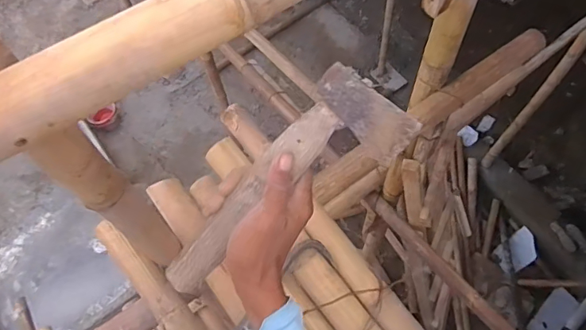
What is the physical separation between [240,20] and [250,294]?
0.774 feet

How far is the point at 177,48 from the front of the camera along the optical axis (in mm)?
383

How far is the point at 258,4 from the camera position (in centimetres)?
39.5

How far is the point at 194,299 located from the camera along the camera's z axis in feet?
2.897

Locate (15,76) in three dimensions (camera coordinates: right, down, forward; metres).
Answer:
(-0.206, -0.066, 0.352)

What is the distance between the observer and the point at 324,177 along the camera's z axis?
95.0 centimetres

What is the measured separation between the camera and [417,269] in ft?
6.295

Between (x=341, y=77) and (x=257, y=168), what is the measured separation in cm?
11.1

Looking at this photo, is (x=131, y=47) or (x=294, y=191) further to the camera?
(x=294, y=191)

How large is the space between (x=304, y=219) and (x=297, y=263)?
0.436 m

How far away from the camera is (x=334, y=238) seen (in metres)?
0.854

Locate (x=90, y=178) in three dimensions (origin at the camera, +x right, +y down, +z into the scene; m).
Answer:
(-0.234, 0.016, 0.545)

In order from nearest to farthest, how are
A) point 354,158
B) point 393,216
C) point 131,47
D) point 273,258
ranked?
1. point 131,47
2. point 273,258
3. point 354,158
4. point 393,216

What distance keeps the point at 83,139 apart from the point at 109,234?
40.2 cm

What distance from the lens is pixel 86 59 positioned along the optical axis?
0.358 m

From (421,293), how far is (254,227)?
2.001m

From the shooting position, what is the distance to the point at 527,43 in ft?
3.526

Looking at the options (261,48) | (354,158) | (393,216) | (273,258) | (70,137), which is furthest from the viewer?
(261,48)

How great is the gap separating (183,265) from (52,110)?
7.23 inches

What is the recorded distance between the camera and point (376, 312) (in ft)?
2.598

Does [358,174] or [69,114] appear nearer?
[69,114]

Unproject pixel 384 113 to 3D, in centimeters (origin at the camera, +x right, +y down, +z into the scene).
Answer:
(7.7, -4.3, 38.9)
